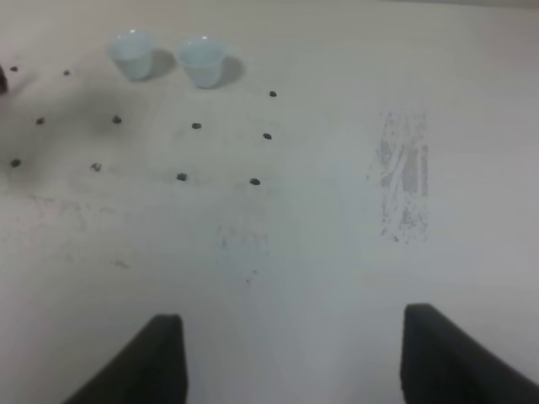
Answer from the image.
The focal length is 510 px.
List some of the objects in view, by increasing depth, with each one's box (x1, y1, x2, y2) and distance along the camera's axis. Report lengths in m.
- white plastic cup: [176, 36, 226, 88]; 0.573 m
- white plastic cup: [109, 29, 154, 81]; 0.582 m

